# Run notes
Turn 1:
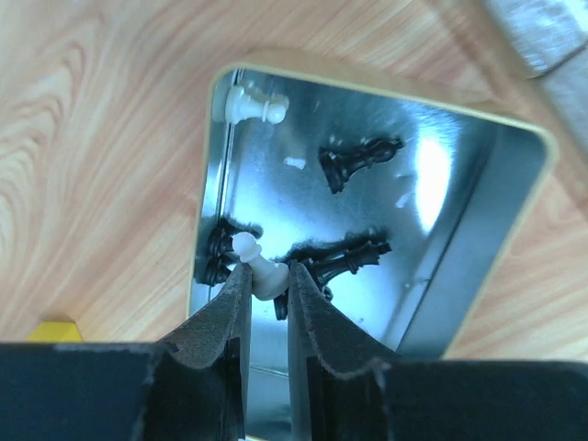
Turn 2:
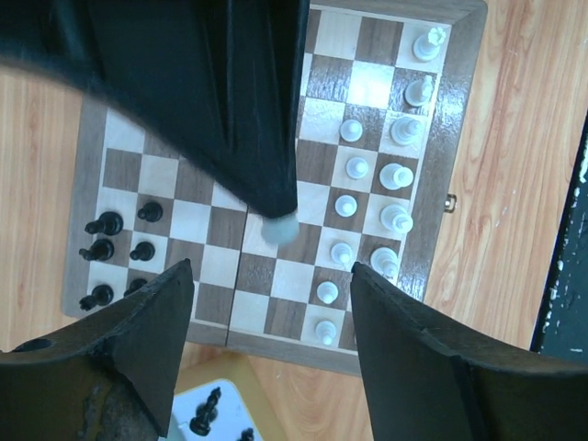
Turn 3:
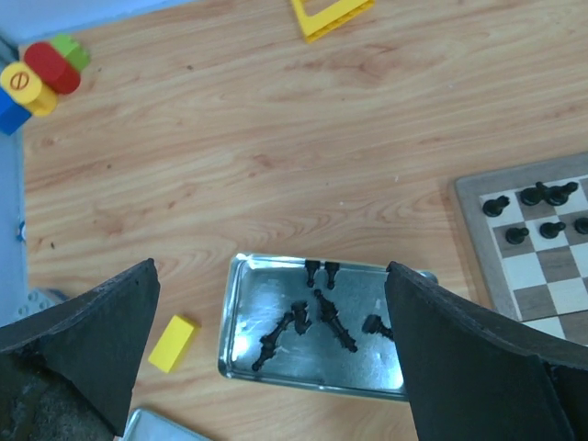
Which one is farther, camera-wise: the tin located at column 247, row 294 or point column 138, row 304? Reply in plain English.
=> The tin located at column 247, row 294.
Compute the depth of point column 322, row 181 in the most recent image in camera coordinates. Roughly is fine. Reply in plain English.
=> That's 43 cm.
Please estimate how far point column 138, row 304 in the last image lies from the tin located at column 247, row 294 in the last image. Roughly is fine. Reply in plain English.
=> approx 28 cm
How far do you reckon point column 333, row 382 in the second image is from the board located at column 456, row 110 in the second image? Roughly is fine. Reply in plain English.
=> My estimate is 24 cm.
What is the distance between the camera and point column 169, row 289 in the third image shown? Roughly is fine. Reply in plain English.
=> Depth: 42 cm.
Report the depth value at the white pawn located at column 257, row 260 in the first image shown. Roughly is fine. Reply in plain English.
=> Maybe 14 cm.
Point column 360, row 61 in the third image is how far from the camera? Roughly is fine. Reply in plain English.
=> Point column 360, row 61 in the third image sits about 47 cm away.
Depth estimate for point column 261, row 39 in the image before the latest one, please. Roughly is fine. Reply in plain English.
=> Estimated at 12 cm.
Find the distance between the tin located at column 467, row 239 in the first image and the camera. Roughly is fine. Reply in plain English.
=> Roughly 18 cm.
